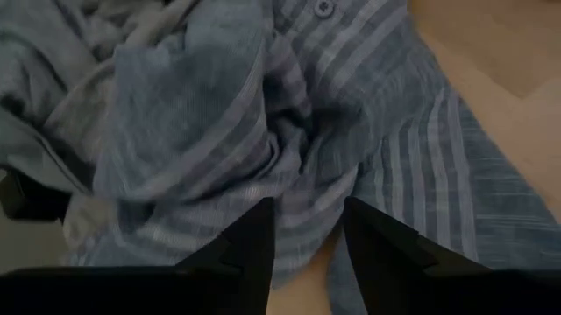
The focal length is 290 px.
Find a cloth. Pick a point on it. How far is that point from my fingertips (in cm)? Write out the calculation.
Where the fingertips would meet: at (309, 207), depth ≈ 10.9 cm
Cloth: at (254, 100), depth ≈ 14.0 cm
Forward = object depth − fingertip depth = 14.0 − 10.9 = 3.1 cm
Right of the fingertips ≈ -2.4 cm
Down from the fingertips ≈ -4.8 cm
Distance = √(forward² + right² + down²) = √(3.1² + (-2.4)² + (-4.8)²) = 6.2 cm
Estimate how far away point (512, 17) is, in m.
0.245
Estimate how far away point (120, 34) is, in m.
0.199
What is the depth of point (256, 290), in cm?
6.9
